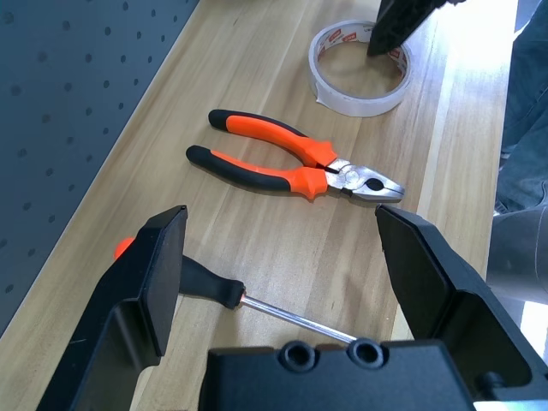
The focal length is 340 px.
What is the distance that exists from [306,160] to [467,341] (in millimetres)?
200

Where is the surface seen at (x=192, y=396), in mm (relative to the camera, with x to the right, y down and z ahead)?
(-56, 129, 227)

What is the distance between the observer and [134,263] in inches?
3.48

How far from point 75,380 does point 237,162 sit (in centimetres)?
21.0

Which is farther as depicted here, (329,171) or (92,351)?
(329,171)

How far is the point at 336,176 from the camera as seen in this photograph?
0.256 meters

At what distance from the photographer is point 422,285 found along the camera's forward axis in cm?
9.6

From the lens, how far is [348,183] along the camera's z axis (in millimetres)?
254

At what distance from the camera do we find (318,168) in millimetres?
265

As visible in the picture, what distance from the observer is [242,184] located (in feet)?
0.860

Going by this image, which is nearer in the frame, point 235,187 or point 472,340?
point 472,340

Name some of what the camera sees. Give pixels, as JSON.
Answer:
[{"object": "screwdriver", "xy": [210, 283]}]

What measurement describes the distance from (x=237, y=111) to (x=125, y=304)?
0.811 ft

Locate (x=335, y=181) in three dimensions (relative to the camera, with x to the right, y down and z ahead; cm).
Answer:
(4.6, -2.0, 25.5)

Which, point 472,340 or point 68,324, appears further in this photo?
point 68,324

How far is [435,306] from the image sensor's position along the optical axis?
0.290 ft

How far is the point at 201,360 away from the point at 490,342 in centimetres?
20.4

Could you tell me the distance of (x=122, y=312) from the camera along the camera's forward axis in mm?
78
